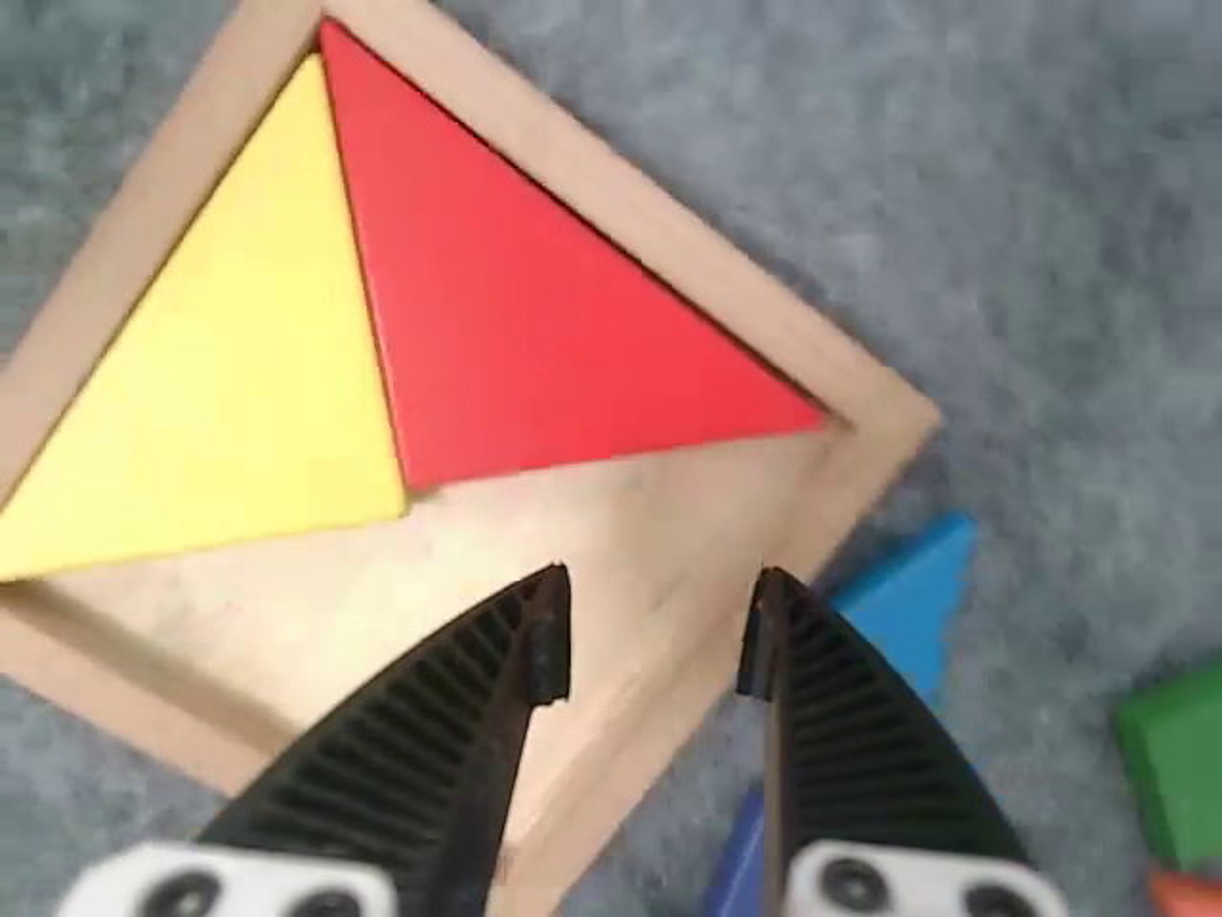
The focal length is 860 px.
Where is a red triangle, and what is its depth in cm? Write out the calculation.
Location: (537, 352)
Opposite edges: (397, 442), (576, 218)
Apparent size = √((576 - 397)² + (442 - 218)²) = 287 px
True size ≈ 4.5 cm
Depth = focal length · true size / apparent size = 860 · 4.5 / 287 = 13.5 cm
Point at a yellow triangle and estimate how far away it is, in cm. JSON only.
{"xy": [226, 421], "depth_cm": 13.5}
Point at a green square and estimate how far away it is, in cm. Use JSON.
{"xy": [1169, 726], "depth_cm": 16.3}
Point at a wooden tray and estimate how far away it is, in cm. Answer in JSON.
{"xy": [205, 658], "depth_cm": 14.7}
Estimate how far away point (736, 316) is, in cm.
13.9
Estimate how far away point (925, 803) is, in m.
0.085
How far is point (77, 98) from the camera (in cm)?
13.5
